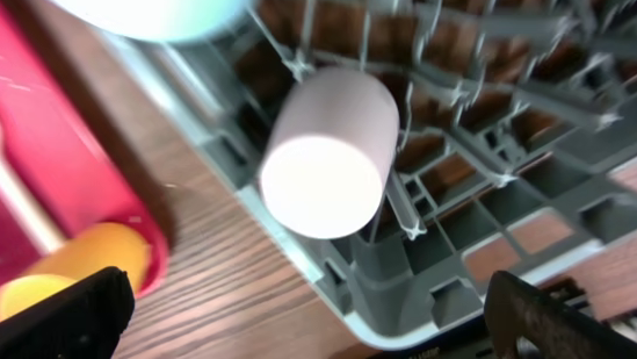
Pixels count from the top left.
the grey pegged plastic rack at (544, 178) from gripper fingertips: 22.2 centimeters.
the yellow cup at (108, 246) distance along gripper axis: 14.8 centimeters.
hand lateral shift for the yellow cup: Left: 14.5 centimeters.
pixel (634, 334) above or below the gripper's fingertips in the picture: Below.
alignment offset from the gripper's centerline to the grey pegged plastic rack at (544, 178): Right: 15.8 centimeters; down: 4.9 centimeters.
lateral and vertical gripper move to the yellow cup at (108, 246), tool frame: Left: 14.5 centimeters; down: 10.8 centimeters.
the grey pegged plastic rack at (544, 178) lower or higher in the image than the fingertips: Higher.
